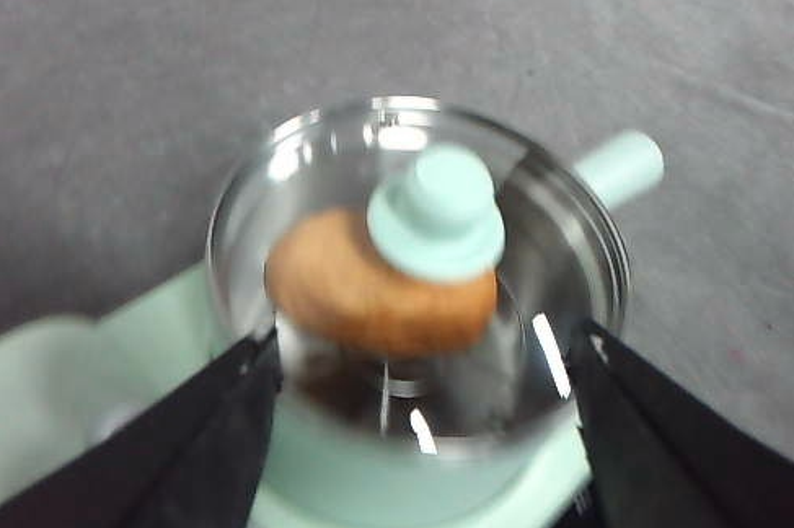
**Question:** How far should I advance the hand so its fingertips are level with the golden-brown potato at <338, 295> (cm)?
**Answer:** I'd say 13.3 cm.

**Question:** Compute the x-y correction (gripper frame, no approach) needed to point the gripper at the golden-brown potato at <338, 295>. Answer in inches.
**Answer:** Move 1.3 in left and 2.7 in down.

